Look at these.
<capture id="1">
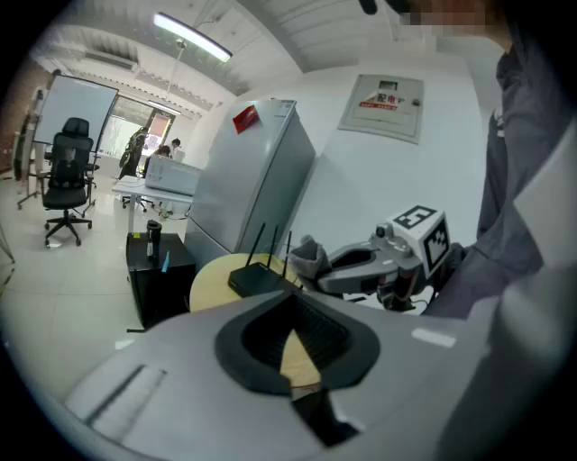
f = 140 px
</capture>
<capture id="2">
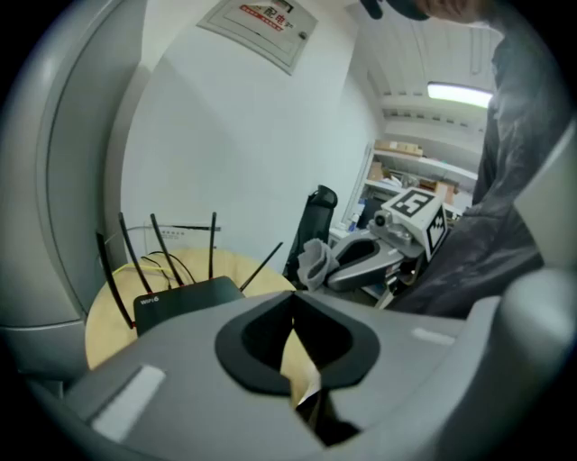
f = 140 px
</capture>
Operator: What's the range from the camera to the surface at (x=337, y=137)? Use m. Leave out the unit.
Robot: 1.048
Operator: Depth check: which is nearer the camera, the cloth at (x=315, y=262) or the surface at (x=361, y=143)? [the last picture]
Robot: cloth at (x=315, y=262)
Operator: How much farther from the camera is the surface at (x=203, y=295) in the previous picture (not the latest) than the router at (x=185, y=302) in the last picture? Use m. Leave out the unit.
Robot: 0.101
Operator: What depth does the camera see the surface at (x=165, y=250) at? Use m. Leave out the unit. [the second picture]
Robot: 0.225
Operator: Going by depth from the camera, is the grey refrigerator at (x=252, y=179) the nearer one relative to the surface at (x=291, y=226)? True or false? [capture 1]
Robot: true
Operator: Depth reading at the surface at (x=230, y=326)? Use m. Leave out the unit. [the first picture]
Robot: 0.056
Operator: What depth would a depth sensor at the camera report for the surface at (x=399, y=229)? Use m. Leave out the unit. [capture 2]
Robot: 0.149
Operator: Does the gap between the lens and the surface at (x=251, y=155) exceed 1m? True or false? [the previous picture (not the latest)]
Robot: false
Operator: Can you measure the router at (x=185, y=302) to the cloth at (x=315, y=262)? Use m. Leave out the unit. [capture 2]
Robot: 0.294
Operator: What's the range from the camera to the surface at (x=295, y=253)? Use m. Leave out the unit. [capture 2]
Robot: 1.000
